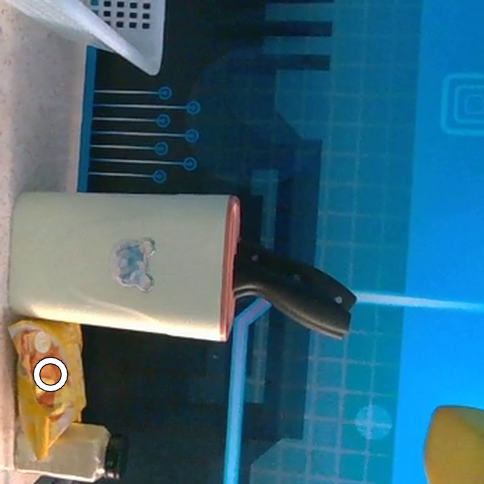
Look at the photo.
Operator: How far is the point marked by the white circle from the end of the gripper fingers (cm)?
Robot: ~44.4 cm
